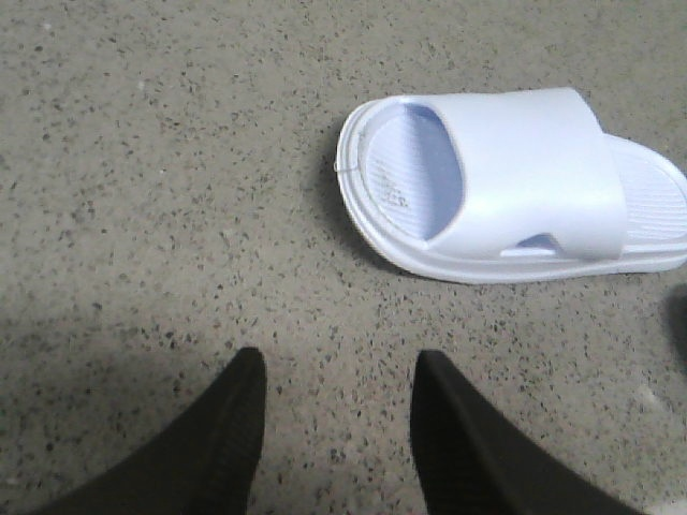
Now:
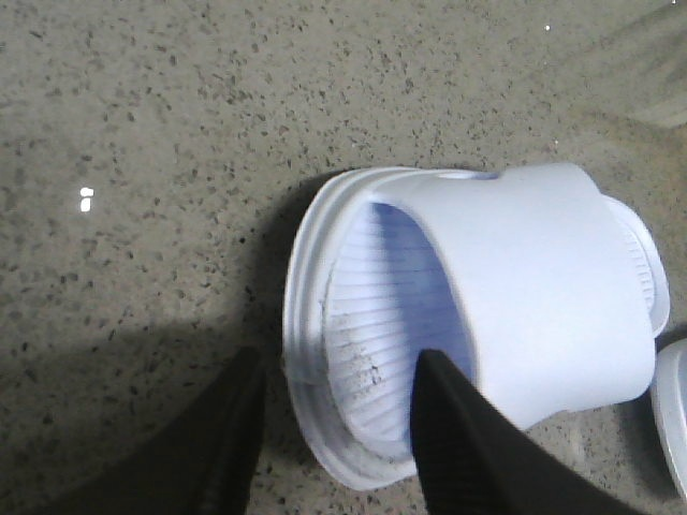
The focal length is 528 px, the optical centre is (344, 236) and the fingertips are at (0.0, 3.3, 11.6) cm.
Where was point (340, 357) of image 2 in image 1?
[375, 178]
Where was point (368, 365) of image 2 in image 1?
[398, 194]
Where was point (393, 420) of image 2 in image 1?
[416, 228]
